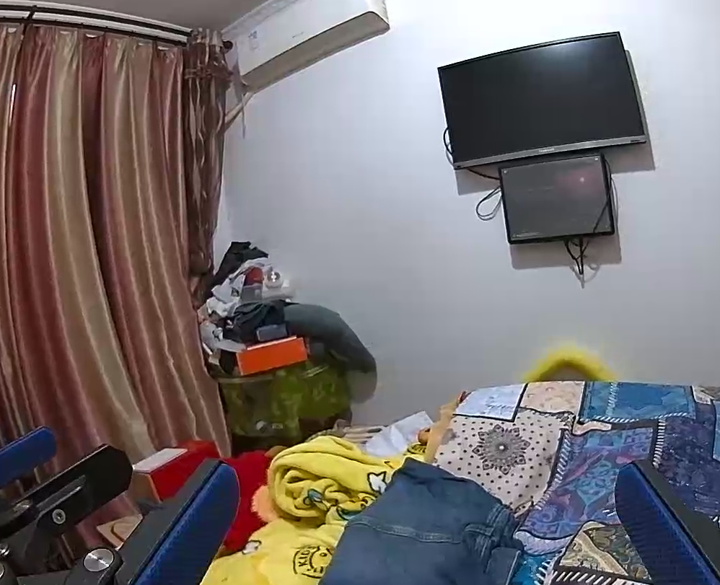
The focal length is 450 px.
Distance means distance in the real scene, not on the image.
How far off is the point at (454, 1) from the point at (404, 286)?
128.3 cm

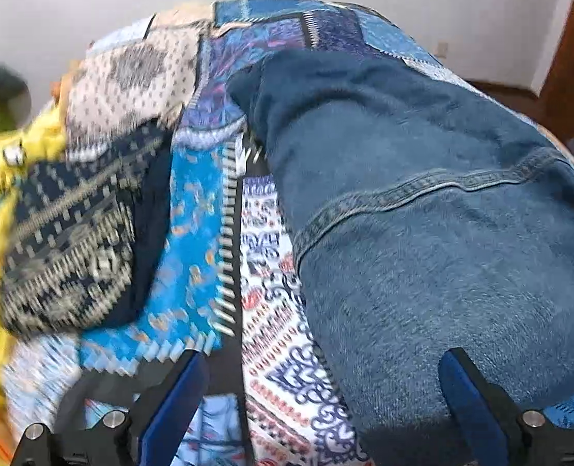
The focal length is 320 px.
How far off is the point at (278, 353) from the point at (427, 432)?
10.3 cm

